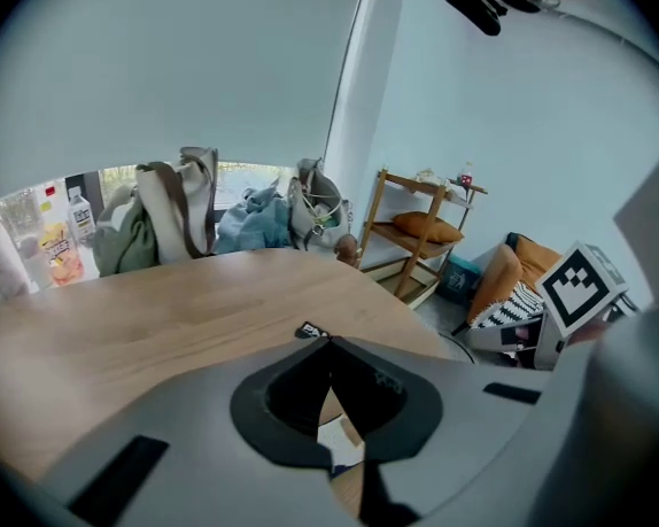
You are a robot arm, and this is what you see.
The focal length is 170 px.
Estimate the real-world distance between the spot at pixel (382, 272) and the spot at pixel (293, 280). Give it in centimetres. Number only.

87.9

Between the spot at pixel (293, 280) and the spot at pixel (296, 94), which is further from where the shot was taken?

spot at pixel (296, 94)

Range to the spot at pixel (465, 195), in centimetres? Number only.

57.8

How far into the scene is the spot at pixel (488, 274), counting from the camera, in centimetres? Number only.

87.0

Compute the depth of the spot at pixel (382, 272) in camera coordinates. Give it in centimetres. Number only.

109.3

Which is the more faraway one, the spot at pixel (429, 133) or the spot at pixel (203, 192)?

spot at pixel (429, 133)

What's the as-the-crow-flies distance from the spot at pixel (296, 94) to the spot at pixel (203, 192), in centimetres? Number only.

46.4

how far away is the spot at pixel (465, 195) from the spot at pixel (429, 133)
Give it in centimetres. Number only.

43.6

